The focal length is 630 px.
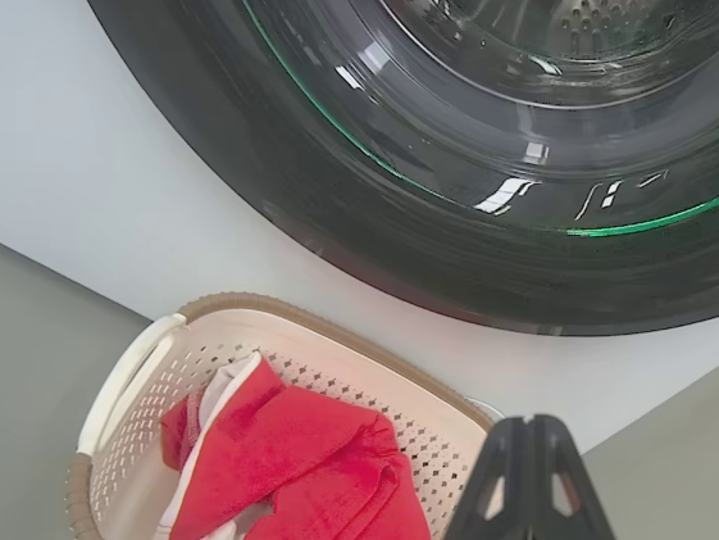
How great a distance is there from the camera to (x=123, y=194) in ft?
1.72

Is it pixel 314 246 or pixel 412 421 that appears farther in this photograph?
pixel 412 421

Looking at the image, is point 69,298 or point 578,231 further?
point 69,298

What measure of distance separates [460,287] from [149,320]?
33.0 cm

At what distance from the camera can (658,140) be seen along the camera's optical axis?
37.8 centimetres

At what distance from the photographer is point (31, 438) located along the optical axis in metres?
0.53

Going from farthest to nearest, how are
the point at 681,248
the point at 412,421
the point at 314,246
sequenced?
the point at 412,421, the point at 314,246, the point at 681,248

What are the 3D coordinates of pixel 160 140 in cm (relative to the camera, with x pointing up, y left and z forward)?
(8.3, 12.7, 48.4)

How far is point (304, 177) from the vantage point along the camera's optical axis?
414 millimetres

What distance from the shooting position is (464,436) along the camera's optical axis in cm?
54.4

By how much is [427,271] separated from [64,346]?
13.34 inches

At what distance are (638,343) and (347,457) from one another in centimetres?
25.7

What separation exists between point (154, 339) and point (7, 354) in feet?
0.66

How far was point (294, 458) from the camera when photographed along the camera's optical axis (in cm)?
48.2

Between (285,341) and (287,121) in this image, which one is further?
(285,341)

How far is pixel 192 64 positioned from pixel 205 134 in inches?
1.59

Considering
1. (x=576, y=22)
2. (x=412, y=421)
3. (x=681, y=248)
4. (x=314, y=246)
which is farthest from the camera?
(x=576, y=22)

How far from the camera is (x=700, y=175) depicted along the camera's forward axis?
34.6 cm

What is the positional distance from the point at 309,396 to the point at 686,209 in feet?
1.09

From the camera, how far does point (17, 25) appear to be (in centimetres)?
46.4

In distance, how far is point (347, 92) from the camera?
407mm

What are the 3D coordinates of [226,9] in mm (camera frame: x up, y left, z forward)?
(134, 65, 380)

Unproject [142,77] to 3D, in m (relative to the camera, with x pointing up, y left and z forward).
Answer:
(0.106, 0.117, 0.416)
